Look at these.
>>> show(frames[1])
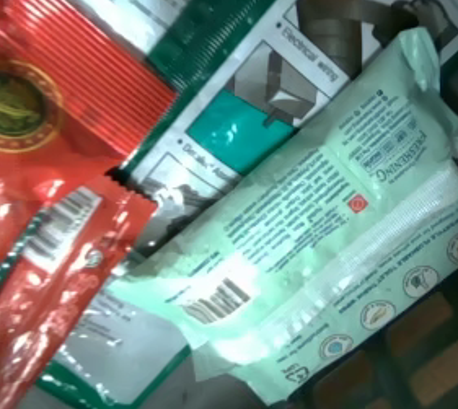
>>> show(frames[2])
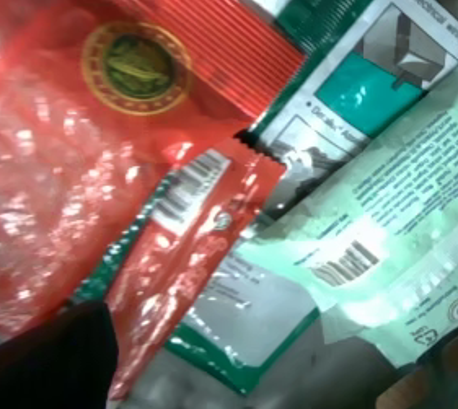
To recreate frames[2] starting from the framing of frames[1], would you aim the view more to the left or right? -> left
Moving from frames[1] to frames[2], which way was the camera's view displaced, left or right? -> left
